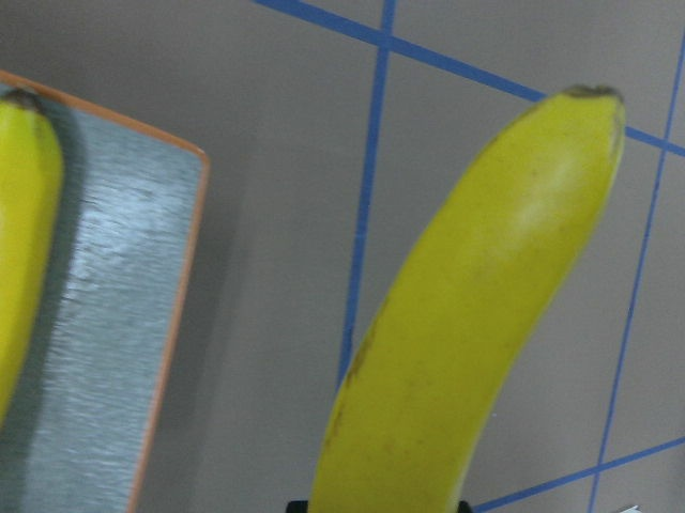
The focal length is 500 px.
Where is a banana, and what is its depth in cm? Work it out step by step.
Pixel: (484, 271)
Edge pixels: (400, 271), (529, 334)
Size in pixels = √((529 - 400)² + (334 - 271)²) = 144 px
Physical size ≈ 3.2 cm
Distance from the camera = focal length · physical size / size in pixels = 500 · 3.2 / 144 = 11.1 cm
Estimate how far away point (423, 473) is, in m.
0.111
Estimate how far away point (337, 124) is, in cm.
32.5
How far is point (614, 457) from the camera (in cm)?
56.0
